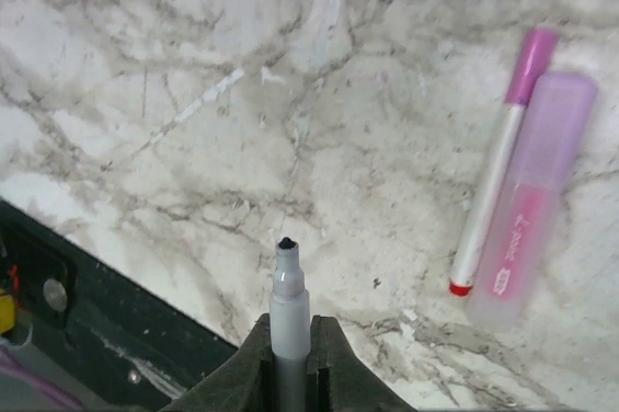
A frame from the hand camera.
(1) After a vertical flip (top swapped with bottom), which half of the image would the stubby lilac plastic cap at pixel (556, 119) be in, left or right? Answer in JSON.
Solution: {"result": "right"}
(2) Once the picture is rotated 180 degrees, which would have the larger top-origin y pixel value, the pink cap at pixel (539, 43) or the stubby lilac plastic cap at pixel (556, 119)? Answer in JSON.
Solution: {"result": "the pink cap"}
